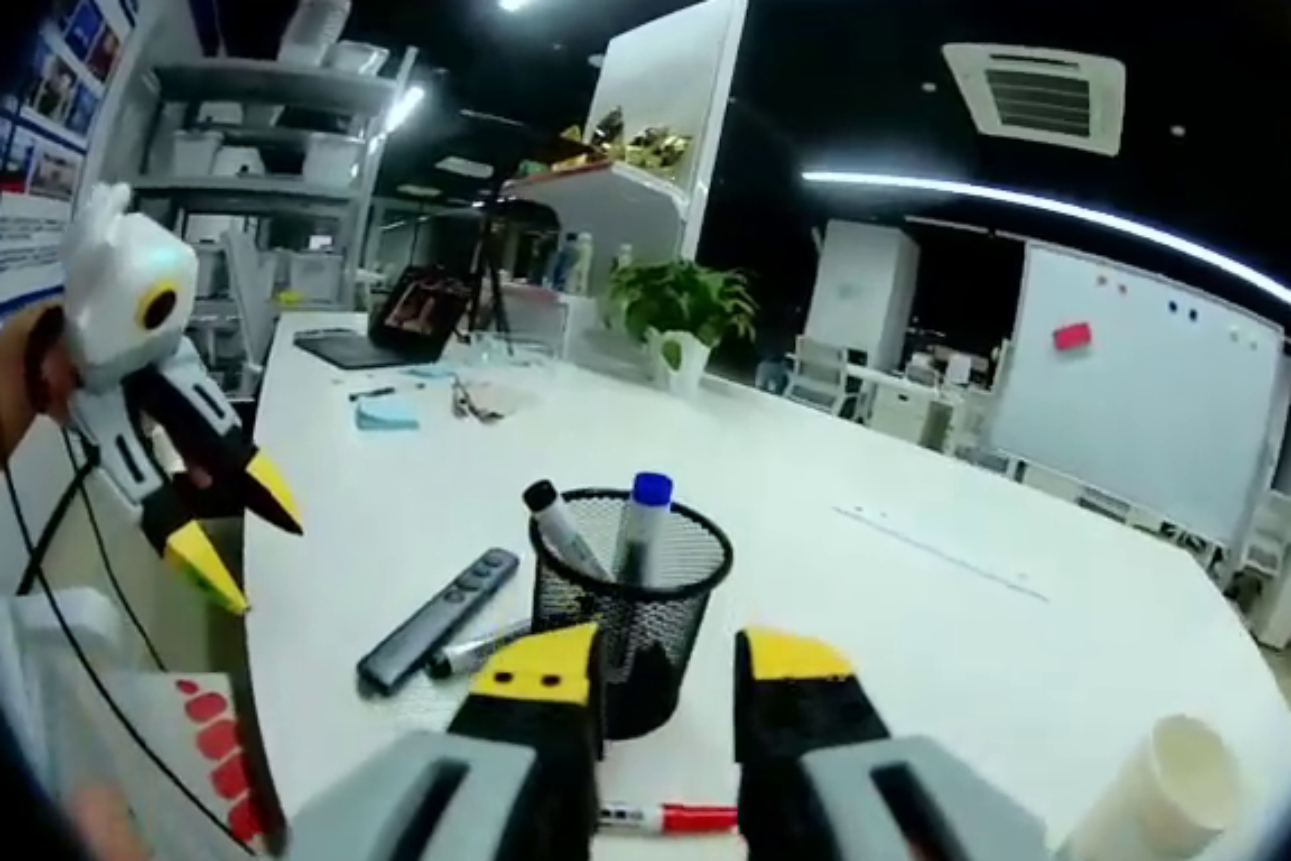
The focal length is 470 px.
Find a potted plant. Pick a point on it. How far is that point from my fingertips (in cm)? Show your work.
Where the fingertips would meet: pixel (708, 597), depth ~ 12.8 cm
Potted plant: pixel (680, 303), depth ~ 99.9 cm
Forward = object depth - fingertip depth = 99.9 - 12.8 = 87.1 cm
Right of the fingertips ~ 1.3 cm
Down from the fingertips ~ -27.1 cm
Total distance = sqrt(forward**2 + right**2 + down**2) = sqrt(87.1**2 + 1.3**2 + (-27.1)**2) = 91.2 cm
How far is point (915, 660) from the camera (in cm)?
26.7
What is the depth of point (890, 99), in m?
2.376
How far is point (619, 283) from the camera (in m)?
1.124
